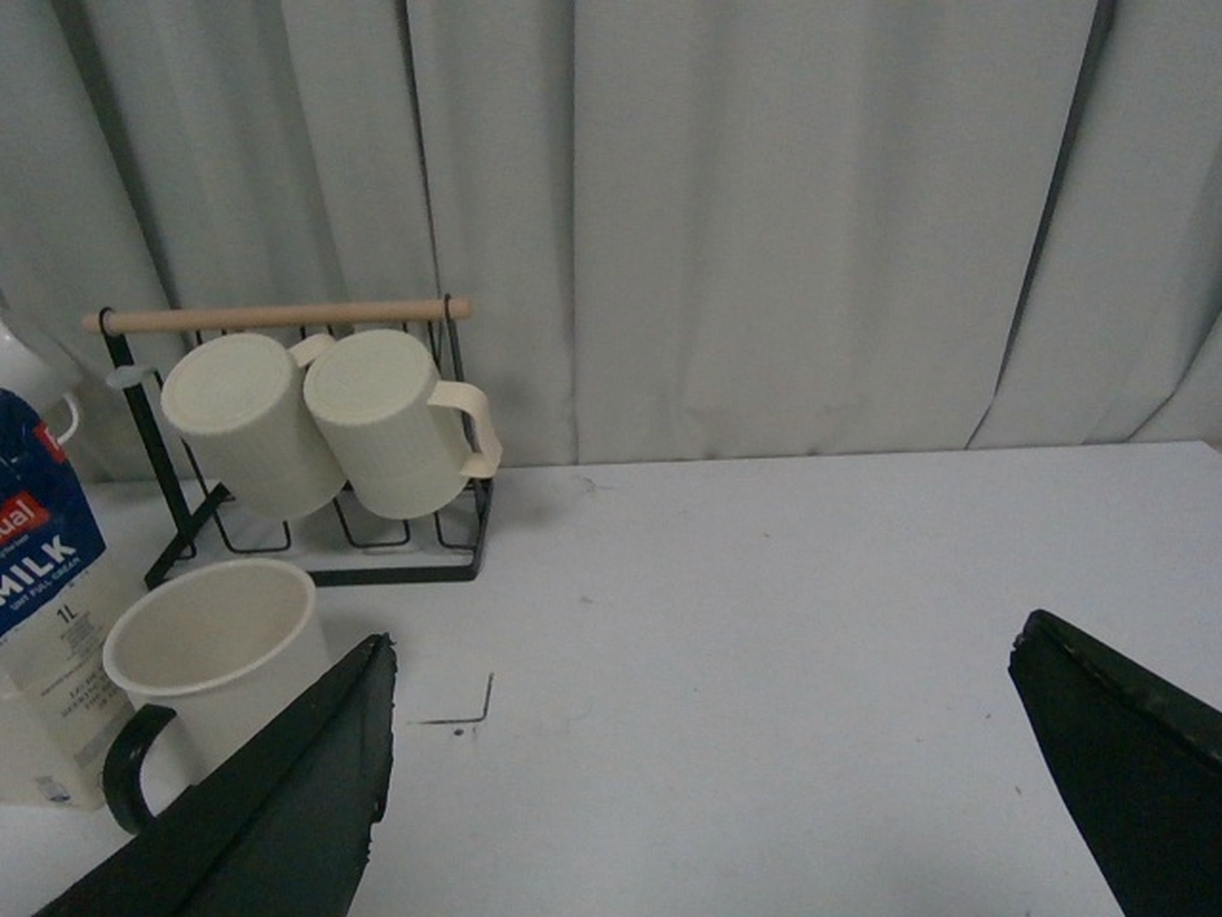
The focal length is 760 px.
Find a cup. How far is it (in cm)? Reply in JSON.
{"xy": [384, 409], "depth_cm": 41.8}
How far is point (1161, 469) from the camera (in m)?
0.62
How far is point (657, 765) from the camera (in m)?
0.39
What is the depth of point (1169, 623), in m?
0.47
